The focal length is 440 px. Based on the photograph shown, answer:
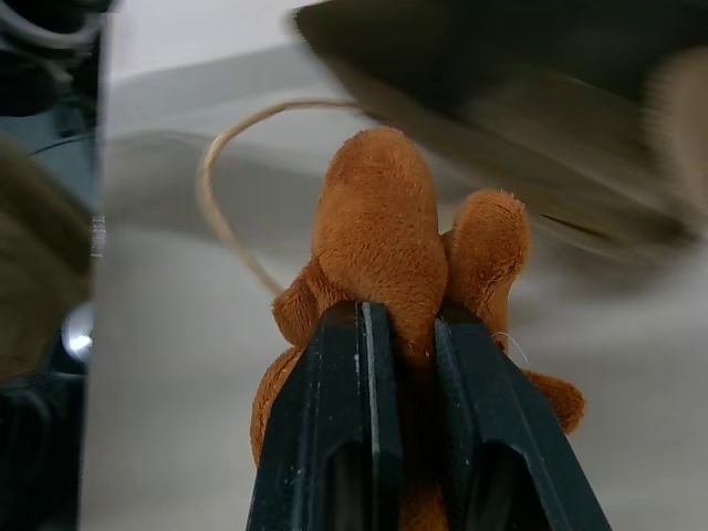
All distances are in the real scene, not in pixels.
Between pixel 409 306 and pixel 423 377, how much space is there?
0.013 metres

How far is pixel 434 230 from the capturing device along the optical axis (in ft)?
0.308

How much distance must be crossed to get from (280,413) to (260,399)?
0.177ft

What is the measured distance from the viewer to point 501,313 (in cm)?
9.8

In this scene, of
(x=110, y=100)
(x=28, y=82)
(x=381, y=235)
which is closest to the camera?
(x=381, y=235)

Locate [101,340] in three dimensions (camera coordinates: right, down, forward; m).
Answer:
(-0.138, 0.042, 0.242)

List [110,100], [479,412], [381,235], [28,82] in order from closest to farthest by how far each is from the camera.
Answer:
[479,412]
[381,235]
[28,82]
[110,100]

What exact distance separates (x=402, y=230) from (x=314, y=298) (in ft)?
0.085

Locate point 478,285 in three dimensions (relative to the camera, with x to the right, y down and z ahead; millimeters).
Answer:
(28, 4, 93)

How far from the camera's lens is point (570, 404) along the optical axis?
0.315ft

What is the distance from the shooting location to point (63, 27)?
0.262 meters

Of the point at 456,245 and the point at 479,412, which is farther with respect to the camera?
the point at 456,245

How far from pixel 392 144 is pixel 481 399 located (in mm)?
63

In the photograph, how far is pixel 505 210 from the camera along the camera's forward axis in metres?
0.096

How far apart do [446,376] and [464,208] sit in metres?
0.046

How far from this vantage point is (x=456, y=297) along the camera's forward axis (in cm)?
9.3

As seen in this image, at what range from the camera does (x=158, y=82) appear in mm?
369

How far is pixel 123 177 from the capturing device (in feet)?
1.027

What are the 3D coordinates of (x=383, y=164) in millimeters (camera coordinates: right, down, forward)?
(8, -23, 99)

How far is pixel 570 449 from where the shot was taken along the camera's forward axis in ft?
0.197

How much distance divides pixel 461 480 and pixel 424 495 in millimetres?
11

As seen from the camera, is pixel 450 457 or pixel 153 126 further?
pixel 153 126

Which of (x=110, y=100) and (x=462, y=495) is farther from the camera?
(x=110, y=100)
